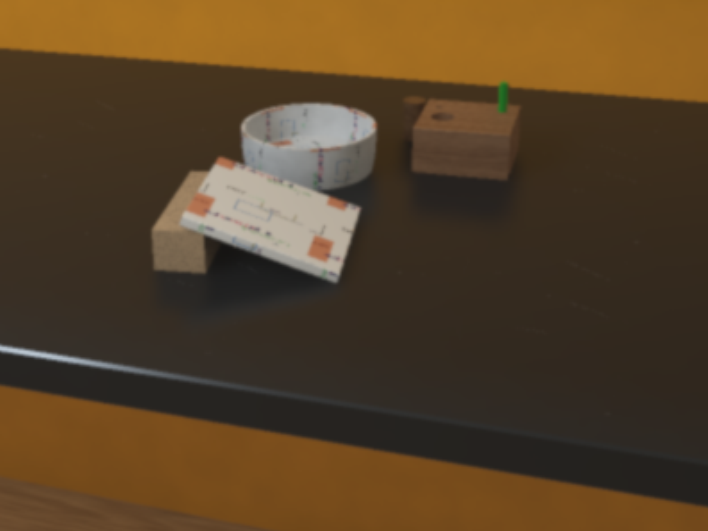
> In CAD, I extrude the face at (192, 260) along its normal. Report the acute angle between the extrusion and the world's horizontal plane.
0 degrees
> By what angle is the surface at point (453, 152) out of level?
90 degrees
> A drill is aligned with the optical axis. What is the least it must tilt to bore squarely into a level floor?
64 degrees
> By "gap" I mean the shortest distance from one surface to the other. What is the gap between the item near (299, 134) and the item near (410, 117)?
4.9 centimetres
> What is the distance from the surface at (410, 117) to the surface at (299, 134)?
10.0 centimetres
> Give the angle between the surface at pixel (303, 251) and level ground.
17 degrees
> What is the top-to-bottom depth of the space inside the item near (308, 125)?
2.8 centimetres
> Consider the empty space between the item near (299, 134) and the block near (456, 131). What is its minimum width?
3.1 centimetres
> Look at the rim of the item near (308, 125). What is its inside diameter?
10.8 centimetres
